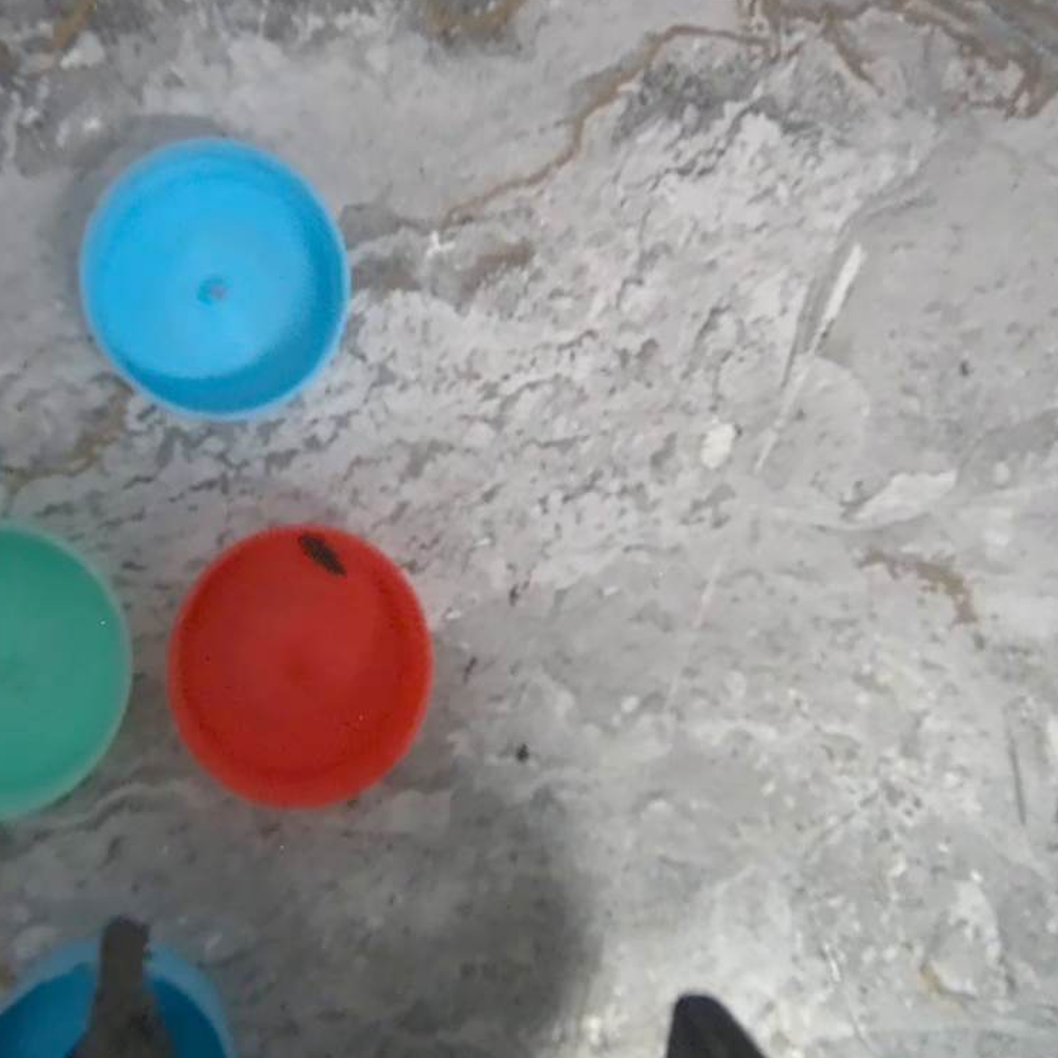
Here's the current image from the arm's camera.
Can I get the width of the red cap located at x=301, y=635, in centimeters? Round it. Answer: 3
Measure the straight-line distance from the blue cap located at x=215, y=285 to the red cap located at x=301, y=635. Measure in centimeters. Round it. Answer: 4
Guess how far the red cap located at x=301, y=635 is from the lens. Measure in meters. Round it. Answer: 0.10
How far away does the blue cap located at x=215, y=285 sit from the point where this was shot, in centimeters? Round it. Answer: 10
